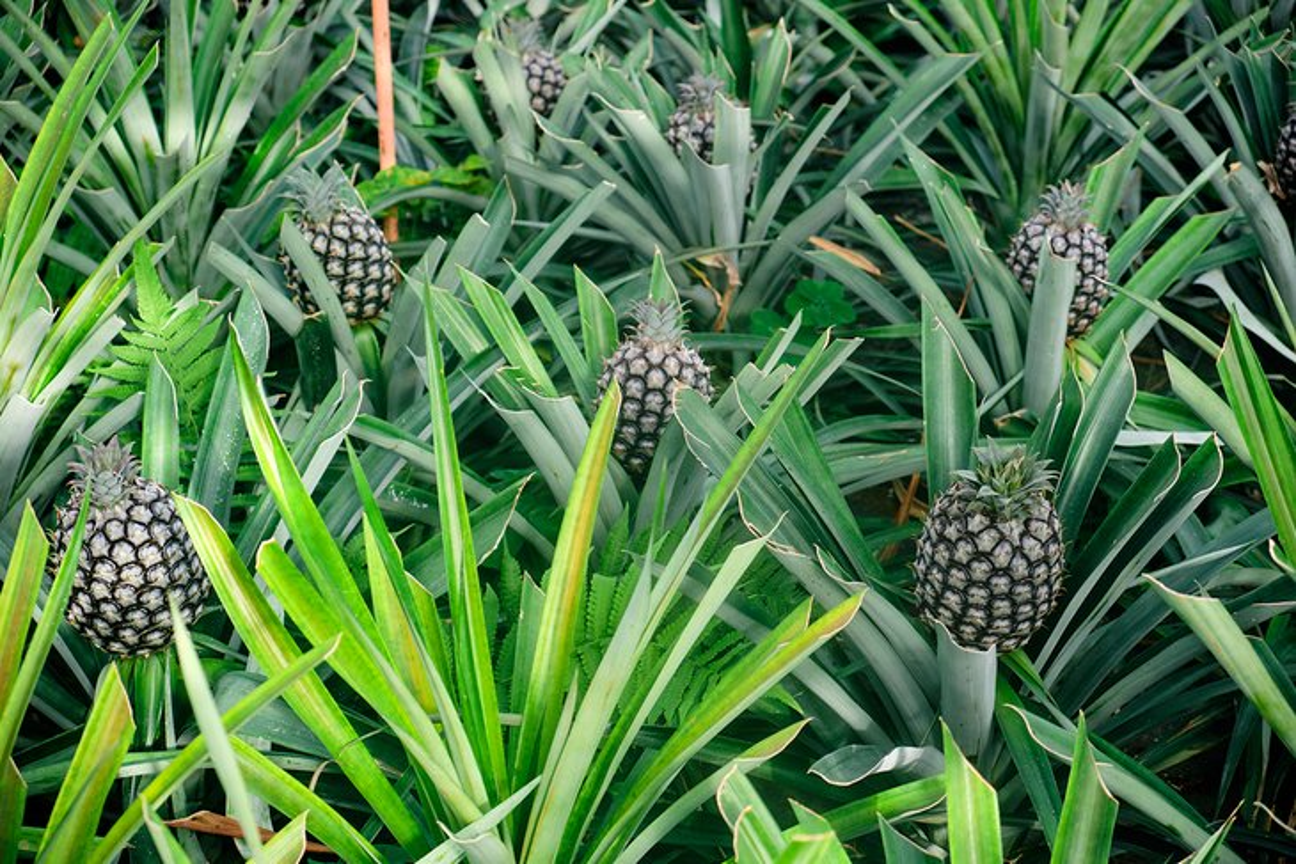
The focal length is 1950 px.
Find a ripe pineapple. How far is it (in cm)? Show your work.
Pixel: (126, 556)
Edge pixels: (103, 444), (148, 653)
Size in the image = √((148 − 103)² + (653 − 444)²) = 214 px
True size ≈ 19.4 cm
Depth = focal length × true size ÷ size in the image = 1950 × 19.4 ÷ 214 = 176.8 cm
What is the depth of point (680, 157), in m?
2.475
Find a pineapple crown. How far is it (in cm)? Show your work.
Pixel: (1007, 481)
Edge pixels: (959, 479), (1055, 479)
Size in the image = 1055 − 959 = 96 px
True size ≈ 8.5 cm
Depth = focal length × true size ÷ size in the image = 1950 × 8.5 ÷ 96 = 172.7 cm
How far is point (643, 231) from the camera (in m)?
2.586
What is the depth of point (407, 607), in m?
1.614
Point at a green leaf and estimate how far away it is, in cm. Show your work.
Pixel: (464, 581)
Edge pixels: (425, 293), (492, 797)
Size in the image = √((492 − 425)² + (797 − 293)²) = 508 px
True size ≈ 41.4 cm
Depth = focal length × true size ÷ size in the image = 1950 × 41.4 ÷ 508 = 158.9 cm
